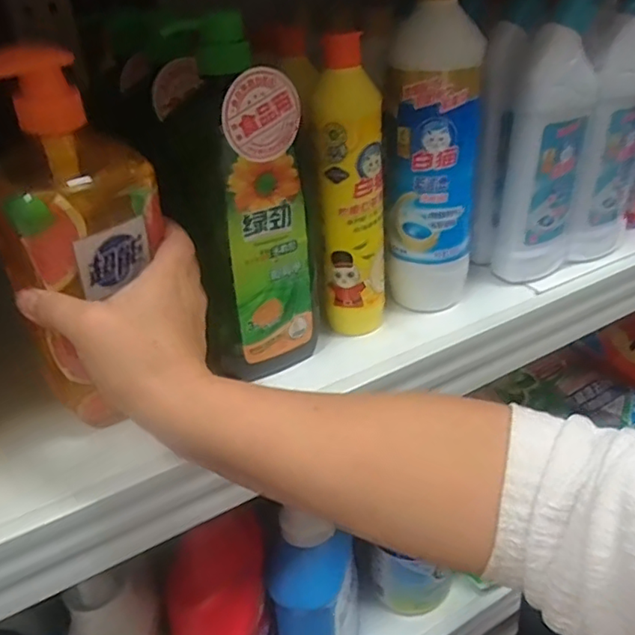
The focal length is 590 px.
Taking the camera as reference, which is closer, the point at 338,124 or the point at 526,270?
the point at 338,124

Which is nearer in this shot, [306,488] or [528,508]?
[528,508]

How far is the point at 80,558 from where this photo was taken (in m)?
0.39

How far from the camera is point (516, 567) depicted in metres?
0.28

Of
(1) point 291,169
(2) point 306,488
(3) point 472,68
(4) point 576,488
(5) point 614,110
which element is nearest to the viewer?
(4) point 576,488

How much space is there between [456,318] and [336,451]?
28.3 cm

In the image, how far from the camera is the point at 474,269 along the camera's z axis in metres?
0.61

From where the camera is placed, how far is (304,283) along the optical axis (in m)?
0.45

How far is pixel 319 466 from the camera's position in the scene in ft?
0.98

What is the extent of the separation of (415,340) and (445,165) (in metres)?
0.15

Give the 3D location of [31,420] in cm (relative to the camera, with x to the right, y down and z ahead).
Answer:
(-22.1, 8.0, 45.2)

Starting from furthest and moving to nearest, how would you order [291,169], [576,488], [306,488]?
[291,169]
[306,488]
[576,488]

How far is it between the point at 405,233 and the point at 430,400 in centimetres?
22.4

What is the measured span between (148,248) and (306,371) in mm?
177

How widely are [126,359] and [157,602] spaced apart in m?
0.36

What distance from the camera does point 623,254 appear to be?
623 millimetres

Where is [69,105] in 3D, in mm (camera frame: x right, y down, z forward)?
(-138, -118, 325)

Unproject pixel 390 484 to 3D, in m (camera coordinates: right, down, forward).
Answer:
(0.037, 0.084, 0.294)

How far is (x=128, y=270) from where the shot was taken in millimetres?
370

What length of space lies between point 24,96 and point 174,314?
0.14 metres

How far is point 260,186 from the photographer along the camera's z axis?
39.6 cm

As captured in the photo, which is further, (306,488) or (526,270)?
(526,270)

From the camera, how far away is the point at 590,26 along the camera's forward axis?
1.569 ft
